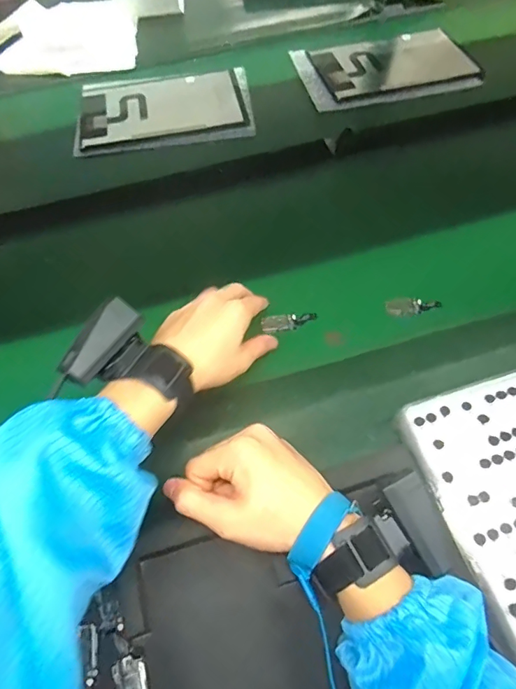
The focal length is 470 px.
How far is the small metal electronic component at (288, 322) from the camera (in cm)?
50.4
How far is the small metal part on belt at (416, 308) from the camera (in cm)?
51.3
